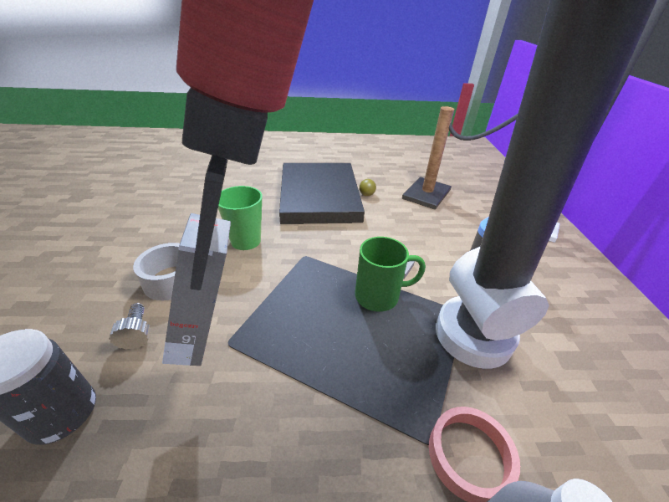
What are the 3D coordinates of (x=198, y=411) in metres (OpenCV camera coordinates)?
(-0.170, 0.200, 0.418)

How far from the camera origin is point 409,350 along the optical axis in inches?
19.53

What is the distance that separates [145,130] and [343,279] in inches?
37.57

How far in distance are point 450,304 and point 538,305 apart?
0.13m

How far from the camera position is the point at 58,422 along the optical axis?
0.37m

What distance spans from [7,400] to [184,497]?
195 millimetres

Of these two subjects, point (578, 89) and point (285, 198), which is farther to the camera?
point (285, 198)

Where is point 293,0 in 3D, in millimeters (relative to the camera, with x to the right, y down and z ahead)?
(-23, -141, 188)

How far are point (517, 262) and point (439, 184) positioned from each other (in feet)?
1.77

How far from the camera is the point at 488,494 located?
13.35 inches

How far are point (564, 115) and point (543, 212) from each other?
9.5cm

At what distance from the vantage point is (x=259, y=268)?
2.044 ft

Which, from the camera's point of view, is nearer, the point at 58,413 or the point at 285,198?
the point at 58,413

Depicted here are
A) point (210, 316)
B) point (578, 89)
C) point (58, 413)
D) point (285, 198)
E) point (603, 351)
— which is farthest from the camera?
point (285, 198)

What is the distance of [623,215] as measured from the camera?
0.65 metres

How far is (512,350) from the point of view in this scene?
46.4 centimetres

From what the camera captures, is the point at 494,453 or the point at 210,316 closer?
the point at 210,316

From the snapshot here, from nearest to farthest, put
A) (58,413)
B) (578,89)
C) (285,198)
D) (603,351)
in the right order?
1. (578,89)
2. (58,413)
3. (603,351)
4. (285,198)

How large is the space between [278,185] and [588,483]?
0.80 metres

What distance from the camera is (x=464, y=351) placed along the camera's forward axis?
46.6cm

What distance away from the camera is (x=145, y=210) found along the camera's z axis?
75.8 cm

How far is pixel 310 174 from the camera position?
85.8 centimetres

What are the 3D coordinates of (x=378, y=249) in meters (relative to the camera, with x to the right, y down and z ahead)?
(0.074, -0.002, 0.561)
